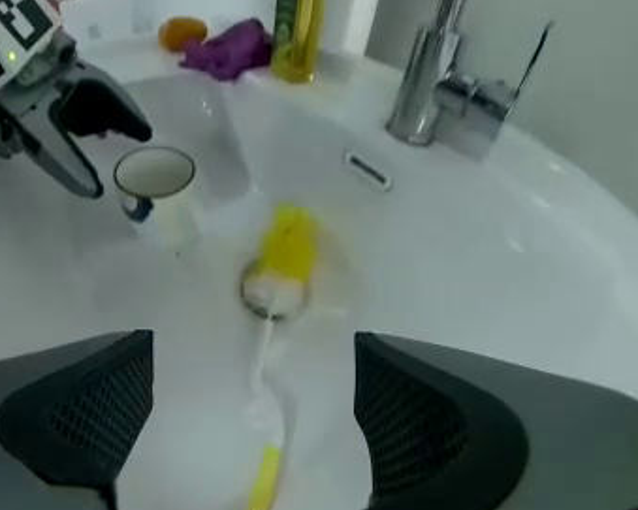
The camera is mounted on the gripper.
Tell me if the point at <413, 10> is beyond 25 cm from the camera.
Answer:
Yes
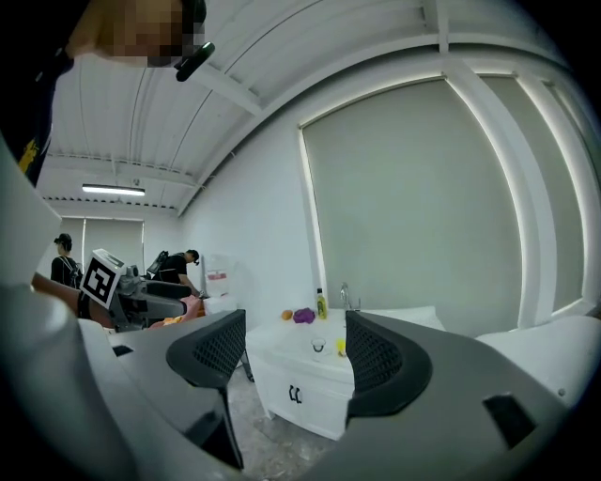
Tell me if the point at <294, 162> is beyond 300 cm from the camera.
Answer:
No
